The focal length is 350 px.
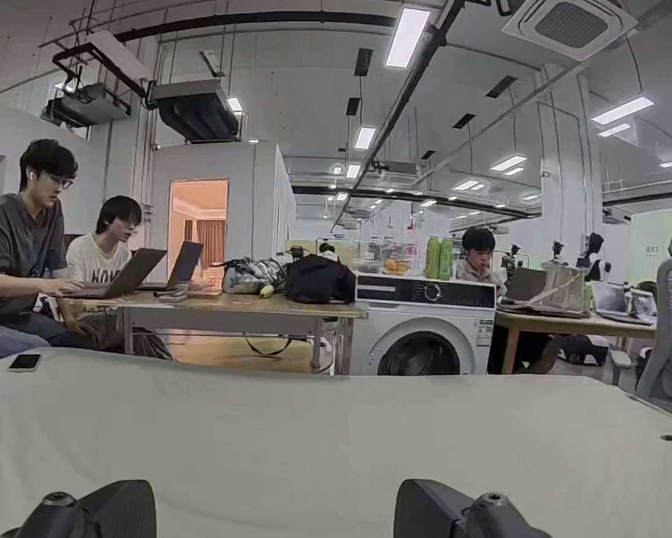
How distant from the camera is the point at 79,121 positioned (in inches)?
178.43

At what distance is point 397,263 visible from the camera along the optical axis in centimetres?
148.3

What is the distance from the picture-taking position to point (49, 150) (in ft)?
3.235

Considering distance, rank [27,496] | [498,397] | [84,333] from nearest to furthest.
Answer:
1. [27,496]
2. [498,397]
3. [84,333]

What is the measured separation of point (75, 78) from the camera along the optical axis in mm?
3754

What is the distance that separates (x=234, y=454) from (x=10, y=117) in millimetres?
5334

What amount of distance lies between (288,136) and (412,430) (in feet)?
26.027

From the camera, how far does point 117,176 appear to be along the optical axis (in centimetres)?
508.5

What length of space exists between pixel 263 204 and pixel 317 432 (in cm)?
587.0

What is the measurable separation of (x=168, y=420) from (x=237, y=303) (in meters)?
0.587

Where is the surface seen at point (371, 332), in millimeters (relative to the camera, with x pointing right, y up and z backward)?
(135, -231, -1283)

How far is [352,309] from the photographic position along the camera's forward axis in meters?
1.159

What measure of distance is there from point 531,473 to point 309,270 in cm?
94.7

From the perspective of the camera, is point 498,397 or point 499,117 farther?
point 499,117

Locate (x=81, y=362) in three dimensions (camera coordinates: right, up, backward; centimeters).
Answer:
(-70.7, -24.3, -76.8)

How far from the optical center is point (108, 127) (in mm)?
4983

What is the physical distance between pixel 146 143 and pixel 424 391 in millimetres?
6382

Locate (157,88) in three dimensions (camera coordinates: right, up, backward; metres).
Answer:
(-2.570, 2.915, -4.504)

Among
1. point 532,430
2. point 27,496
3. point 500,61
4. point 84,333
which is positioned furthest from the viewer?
point 500,61

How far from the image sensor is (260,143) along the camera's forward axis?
6.092 m

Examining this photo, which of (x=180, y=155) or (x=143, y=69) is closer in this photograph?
(x=143, y=69)

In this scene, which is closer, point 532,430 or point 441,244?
point 532,430

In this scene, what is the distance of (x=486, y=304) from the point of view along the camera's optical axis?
4.352ft
